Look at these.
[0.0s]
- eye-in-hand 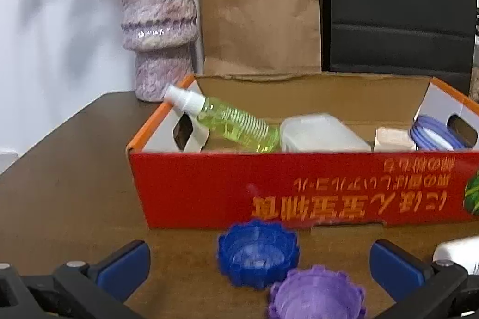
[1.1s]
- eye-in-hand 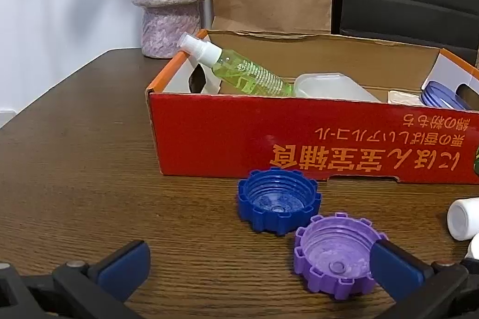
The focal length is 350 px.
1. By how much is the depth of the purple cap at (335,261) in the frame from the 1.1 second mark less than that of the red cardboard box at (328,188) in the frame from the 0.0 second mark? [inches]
2.5 inches
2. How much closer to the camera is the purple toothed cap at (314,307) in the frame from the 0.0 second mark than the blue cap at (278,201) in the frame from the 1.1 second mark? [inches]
1.9 inches
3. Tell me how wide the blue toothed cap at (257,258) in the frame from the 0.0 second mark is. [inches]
2.1 inches
